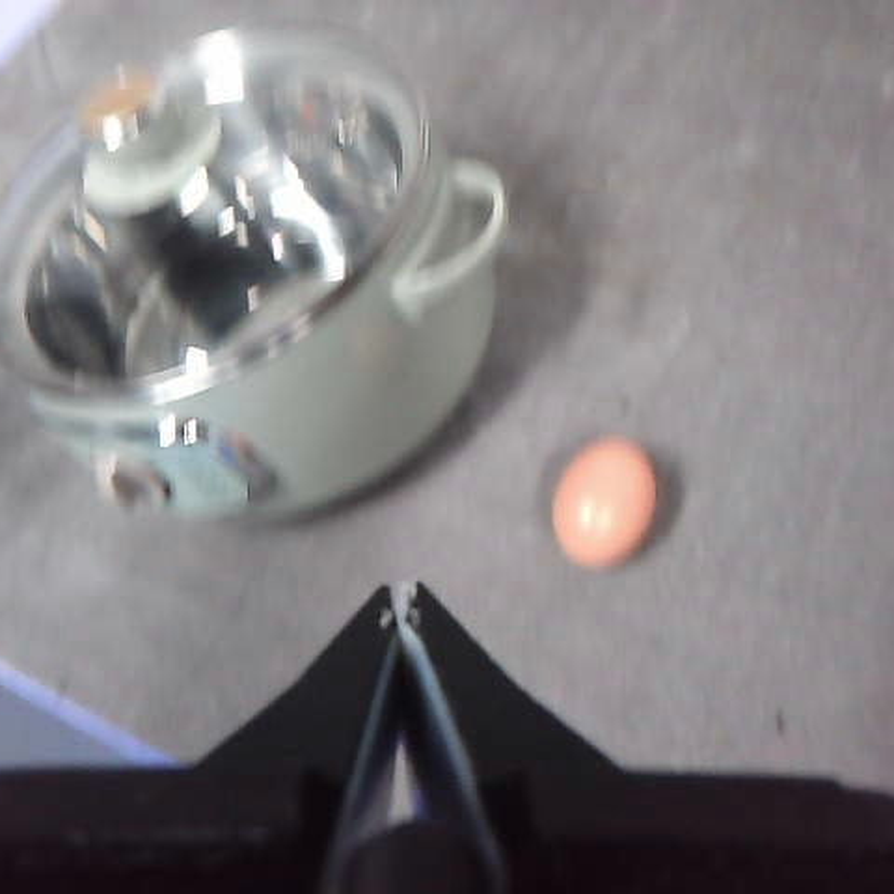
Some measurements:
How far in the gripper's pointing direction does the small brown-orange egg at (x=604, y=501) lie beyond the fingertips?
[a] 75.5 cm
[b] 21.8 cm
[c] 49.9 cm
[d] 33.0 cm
b

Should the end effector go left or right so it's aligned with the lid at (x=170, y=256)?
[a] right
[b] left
b

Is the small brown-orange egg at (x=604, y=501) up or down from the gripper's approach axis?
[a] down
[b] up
a

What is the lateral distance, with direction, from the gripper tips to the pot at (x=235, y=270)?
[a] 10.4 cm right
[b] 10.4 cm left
b

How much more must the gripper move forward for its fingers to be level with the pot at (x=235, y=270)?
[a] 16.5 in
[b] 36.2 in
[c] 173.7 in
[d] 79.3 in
a

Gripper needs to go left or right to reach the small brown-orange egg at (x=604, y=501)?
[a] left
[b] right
b

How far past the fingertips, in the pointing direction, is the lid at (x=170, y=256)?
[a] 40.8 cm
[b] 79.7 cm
a

